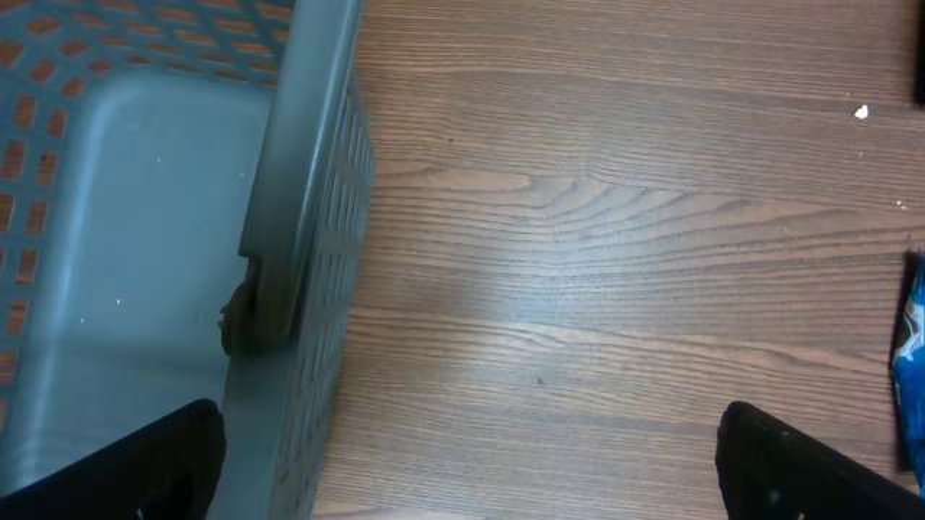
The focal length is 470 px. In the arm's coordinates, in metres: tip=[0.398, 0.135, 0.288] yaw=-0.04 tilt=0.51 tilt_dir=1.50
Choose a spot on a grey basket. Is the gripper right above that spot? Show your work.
Grey basket: pixel (188, 149)
Where the gripper would land: (456, 319)
Gap right in the picture ≈ -0.225 m
Gap up in the picture ≈ 0.138 m
Picture right, in the arm's axes = (cos(yaw), sin(yaw)) = (cos(-0.04), sin(-0.04)) = (0.999, -0.040)
Picture up, in the arm's axes = (-sin(yaw), cos(yaw)) = (0.040, 0.999)
Move = gap right · picture right + gap up · picture up = -0.225 · (0.999, -0.040) + 0.138 · (0.040, 0.999) = (-0.219, 0.147) m
New position = tip + move = (0.398, 0.135) + (-0.219, 0.147) = (0.179, 0.282) m
Distance to move = √((-0.219)² + 0.147²) = 0.264 m
Lined up (within 0.02 m)? 0.264 ≥ 0.02, so no
